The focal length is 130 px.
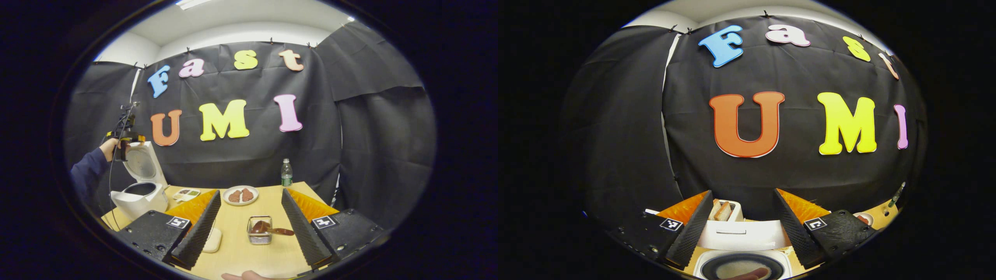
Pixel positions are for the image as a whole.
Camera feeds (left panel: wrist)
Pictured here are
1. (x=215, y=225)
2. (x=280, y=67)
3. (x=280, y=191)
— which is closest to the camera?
(x=215, y=225)

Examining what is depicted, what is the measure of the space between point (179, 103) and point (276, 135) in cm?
81.2

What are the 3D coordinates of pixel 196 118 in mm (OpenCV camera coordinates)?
(-398, -203, 860)

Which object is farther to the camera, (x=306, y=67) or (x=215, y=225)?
(x=306, y=67)

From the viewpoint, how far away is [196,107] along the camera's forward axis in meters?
0.855

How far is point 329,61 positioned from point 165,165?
1738mm

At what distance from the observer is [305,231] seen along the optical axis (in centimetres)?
6.3

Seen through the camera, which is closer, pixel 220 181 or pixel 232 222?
pixel 232 222

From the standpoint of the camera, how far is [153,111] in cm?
82.0

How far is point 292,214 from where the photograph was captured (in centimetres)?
10.1

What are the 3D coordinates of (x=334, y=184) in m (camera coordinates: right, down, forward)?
(0.752, 0.420, 0.873)

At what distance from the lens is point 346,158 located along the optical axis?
2.462 feet

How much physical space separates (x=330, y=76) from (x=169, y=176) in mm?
1673

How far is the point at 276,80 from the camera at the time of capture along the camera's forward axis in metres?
0.843

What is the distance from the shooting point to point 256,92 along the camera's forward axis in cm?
85.8

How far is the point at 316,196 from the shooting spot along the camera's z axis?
53.6cm

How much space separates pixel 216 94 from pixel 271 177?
80.9 cm

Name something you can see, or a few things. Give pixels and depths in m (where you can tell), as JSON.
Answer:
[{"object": "cream dish", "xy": [212, 241]}, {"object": "wire chopstick holder", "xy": [259, 237]}, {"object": "wooden table", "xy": [241, 256]}, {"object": "small sauce tray", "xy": [186, 192], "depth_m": 0.677}, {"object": "clear bottle", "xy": [286, 173]}, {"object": "white rice cooker", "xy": [135, 196]}]
